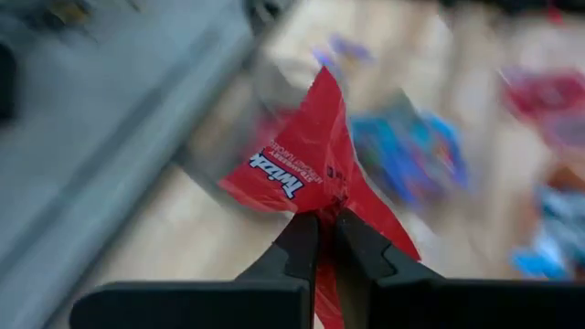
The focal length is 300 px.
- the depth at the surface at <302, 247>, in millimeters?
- 73 mm
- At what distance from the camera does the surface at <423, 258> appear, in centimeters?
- 32.3 cm
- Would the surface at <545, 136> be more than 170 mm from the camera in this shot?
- Yes
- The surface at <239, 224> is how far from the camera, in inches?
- 14.5 in
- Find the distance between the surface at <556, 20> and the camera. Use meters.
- 0.491 m
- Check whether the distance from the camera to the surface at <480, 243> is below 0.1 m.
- No
